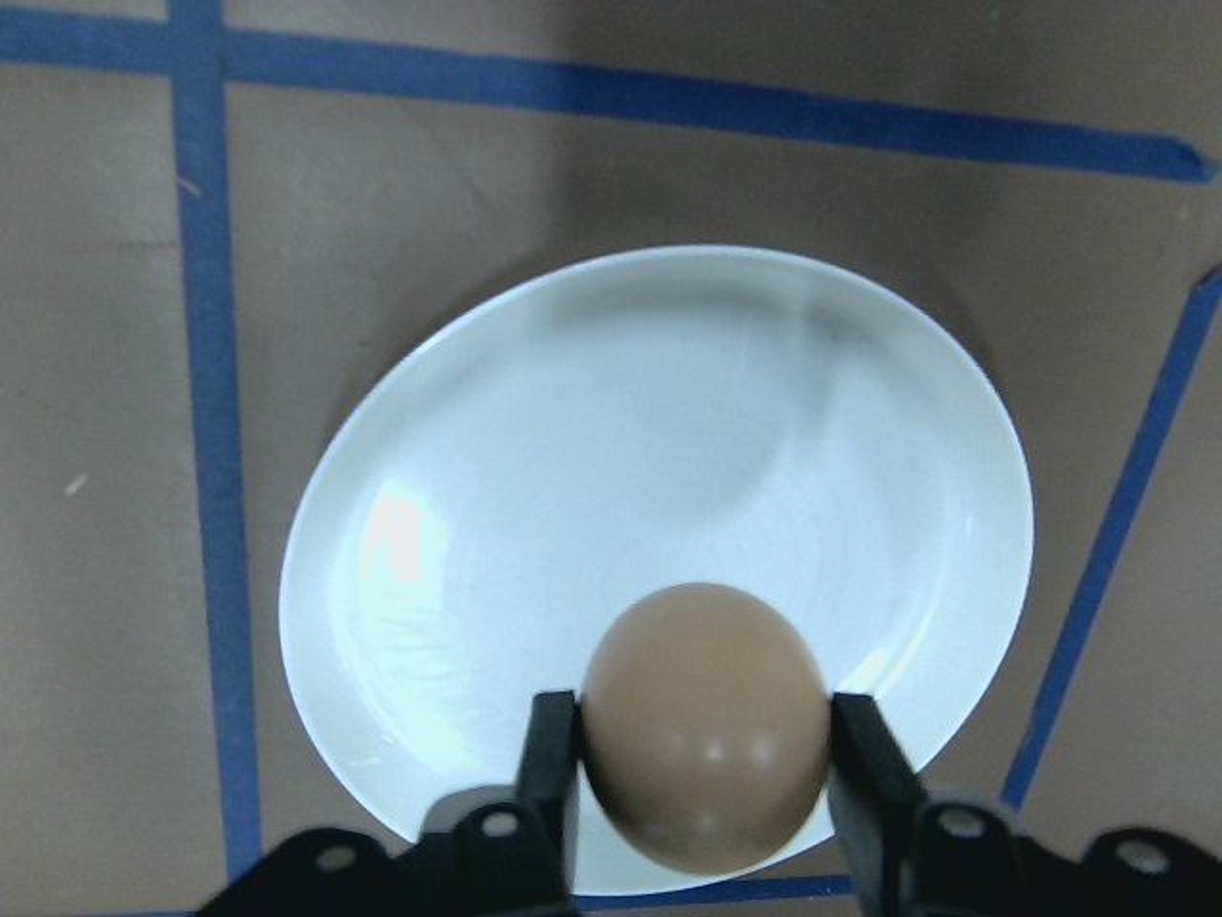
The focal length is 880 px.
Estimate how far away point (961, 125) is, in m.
0.198
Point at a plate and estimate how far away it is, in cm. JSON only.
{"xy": [631, 438], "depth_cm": 21.2}
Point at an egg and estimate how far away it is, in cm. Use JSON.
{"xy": [705, 723], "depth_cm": 12.9}
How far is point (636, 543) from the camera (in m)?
0.224
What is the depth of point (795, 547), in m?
0.232
